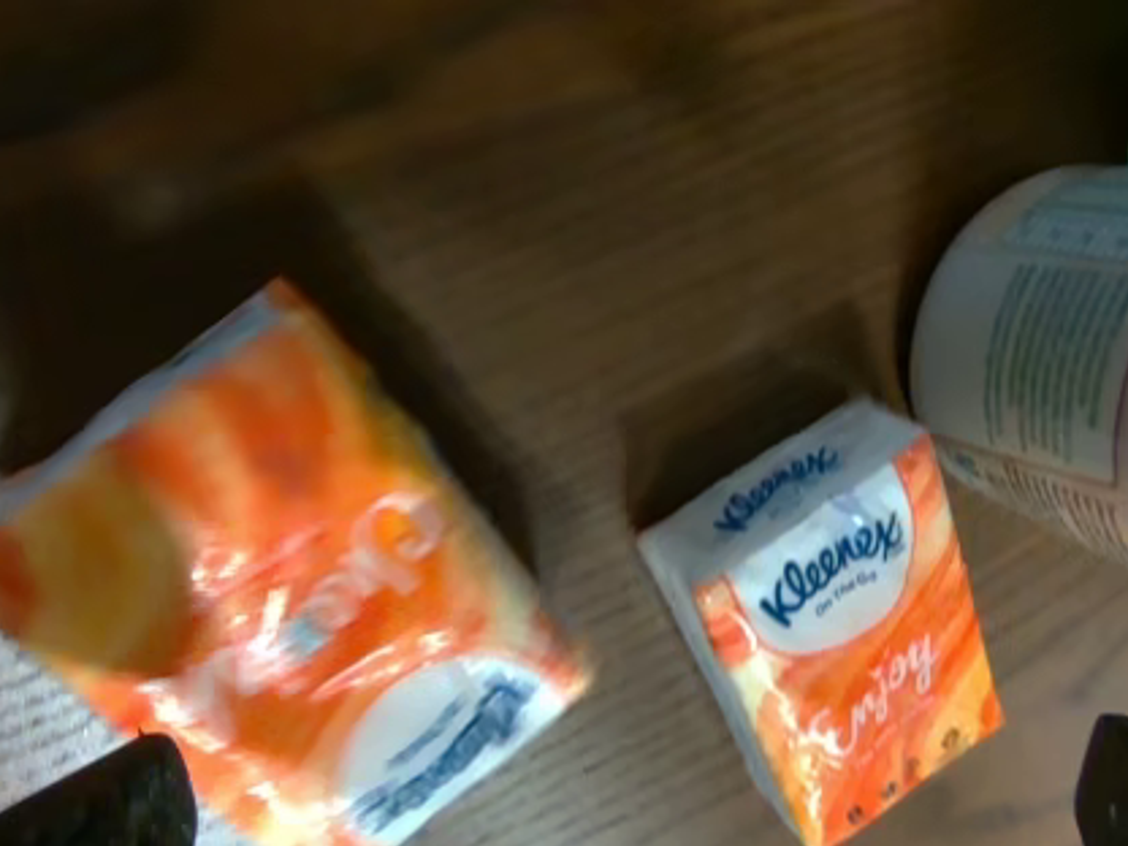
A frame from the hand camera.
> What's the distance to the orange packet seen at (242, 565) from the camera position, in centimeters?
10.9
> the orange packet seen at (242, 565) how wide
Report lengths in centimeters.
5.1
